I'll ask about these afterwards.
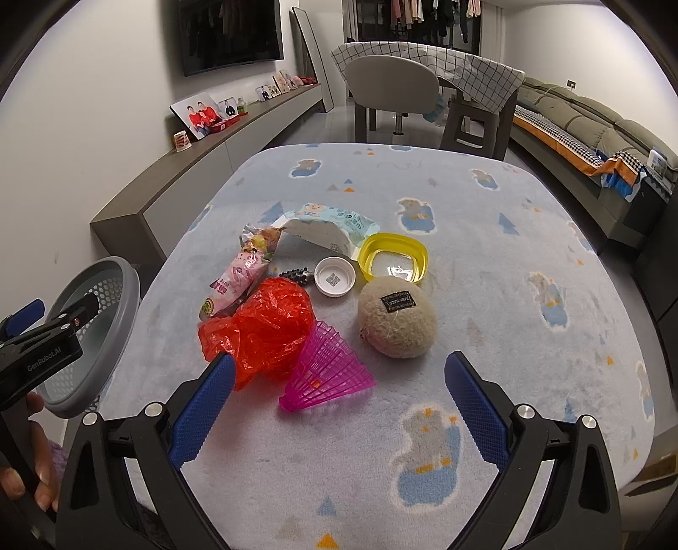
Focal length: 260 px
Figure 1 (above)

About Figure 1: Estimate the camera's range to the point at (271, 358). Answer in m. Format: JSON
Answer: {"value_m": 0.177}
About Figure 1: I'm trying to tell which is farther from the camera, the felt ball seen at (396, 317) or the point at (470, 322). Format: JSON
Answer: {"value": "point at (470, 322)"}
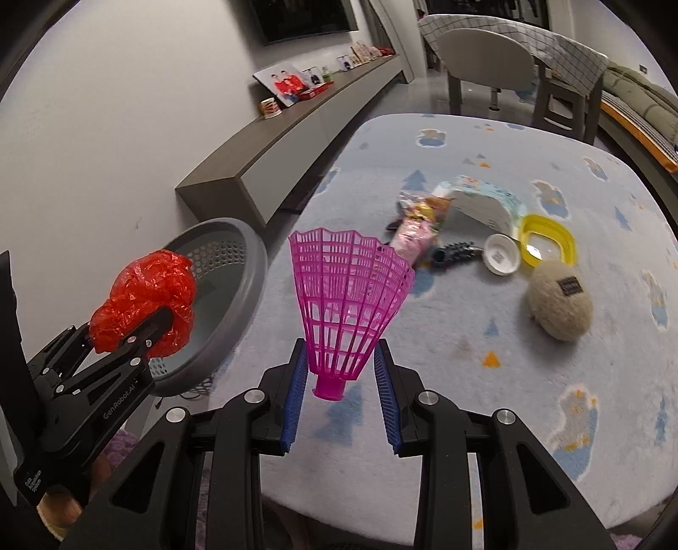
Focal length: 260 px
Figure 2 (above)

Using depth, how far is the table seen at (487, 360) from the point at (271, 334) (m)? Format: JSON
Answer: {"value_m": 0.195}
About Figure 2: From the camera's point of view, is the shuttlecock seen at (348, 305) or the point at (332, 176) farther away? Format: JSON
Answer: {"value": "point at (332, 176)"}
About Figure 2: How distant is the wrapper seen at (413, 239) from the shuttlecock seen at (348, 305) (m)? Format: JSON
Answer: {"value_m": 0.148}
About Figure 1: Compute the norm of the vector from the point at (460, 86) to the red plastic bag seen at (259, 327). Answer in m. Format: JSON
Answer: {"value_m": 1.094}
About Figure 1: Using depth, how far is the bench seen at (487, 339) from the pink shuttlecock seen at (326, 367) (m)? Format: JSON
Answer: {"value_m": 0.156}
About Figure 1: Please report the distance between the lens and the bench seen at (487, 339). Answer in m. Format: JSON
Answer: {"value_m": 0.218}
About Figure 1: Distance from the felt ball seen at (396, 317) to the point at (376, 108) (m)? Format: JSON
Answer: {"value_m": 0.966}
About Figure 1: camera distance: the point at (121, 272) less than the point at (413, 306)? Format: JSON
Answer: {"value": false}
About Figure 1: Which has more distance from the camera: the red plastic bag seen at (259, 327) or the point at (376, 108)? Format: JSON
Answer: {"value": "point at (376, 108)"}
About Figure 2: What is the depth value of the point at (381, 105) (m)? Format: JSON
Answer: {"value_m": 1.811}
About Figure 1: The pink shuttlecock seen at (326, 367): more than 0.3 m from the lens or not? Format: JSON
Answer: {"value": false}
